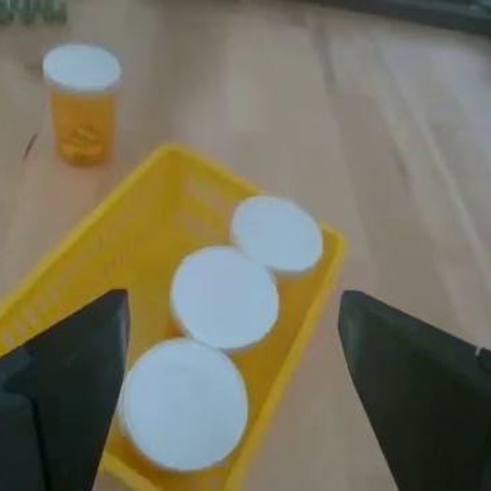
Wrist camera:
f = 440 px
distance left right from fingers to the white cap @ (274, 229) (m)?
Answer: 0.030 meters to the right.
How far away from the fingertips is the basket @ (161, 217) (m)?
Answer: About 0.174 meters.
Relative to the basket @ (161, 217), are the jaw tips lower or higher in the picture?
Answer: Lower.
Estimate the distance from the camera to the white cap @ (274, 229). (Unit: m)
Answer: About 0.221 meters.
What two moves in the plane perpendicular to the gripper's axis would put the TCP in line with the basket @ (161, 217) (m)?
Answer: 0.030 meters to the left, 0.024 meters down.
